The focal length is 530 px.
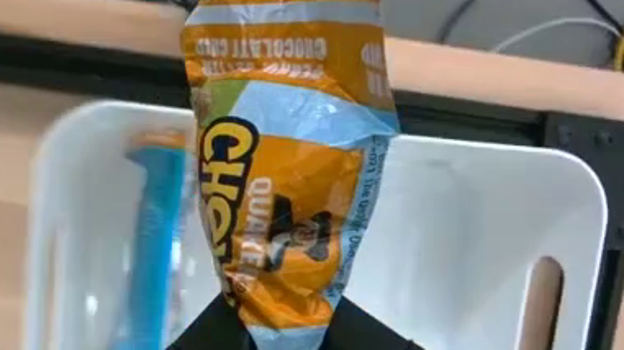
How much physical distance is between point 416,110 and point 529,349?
0.379 ft

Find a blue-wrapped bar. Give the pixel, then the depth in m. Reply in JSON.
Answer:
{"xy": [156, 234], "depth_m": 0.198}

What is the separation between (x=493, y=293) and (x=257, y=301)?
0.630 ft

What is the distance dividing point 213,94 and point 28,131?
0.181 meters

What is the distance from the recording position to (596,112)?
293mm

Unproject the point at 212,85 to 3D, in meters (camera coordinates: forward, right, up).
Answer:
(0.085, -0.016, 0.014)

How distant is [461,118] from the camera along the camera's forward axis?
0.860 ft

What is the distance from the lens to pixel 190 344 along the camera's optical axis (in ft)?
0.236

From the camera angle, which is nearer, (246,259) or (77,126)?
(246,259)

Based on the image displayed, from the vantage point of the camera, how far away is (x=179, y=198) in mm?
198

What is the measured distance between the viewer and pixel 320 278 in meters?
0.083

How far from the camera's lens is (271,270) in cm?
8.2

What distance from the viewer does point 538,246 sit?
0.762 ft

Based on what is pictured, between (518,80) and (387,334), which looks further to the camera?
(518,80)

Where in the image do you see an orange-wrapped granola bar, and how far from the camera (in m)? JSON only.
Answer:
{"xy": [277, 161], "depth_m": 0.081}

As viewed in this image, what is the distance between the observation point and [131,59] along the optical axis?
22.4 centimetres

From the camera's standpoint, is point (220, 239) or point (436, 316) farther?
point (436, 316)

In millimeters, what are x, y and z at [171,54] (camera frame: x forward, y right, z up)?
(235, -63, 54)
